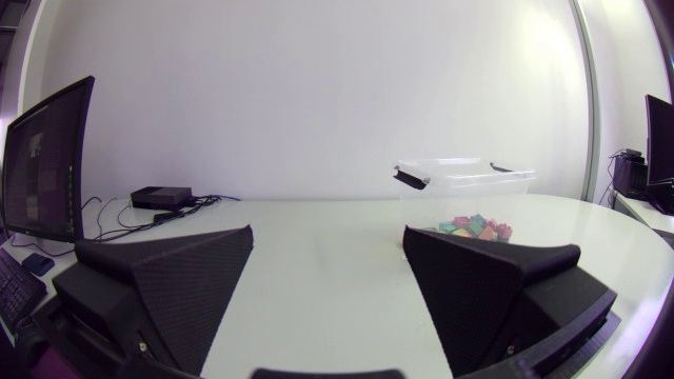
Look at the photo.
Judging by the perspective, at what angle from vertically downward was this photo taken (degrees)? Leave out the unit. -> 75
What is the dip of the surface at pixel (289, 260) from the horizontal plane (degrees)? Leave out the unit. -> 0
